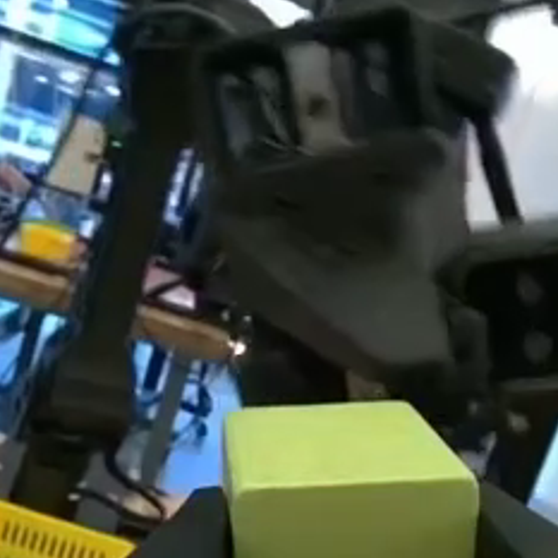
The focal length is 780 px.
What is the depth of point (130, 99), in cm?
52.6
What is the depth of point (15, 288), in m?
1.880
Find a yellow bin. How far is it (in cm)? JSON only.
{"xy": [61, 552], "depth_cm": 55.7}
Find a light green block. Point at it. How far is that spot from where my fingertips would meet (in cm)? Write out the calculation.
Where the fingertips would meet: at (335, 527), depth ~ 11.0 cm
Light green block: at (348, 487), depth ~ 8.8 cm
Ahead = object depth - fingertip depth = 8.8 - 11.0 = -2.2 cm
Right of the fingertips ~ 0.0 cm
Down from the fingertips ~ -0.8 cm
Total distance = sqrt(ahead**2 + right**2 + down**2) = sqrt((-2.2)**2 + 0.0**2 + (-0.8)**2) = 2.3 cm
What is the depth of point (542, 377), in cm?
23.6
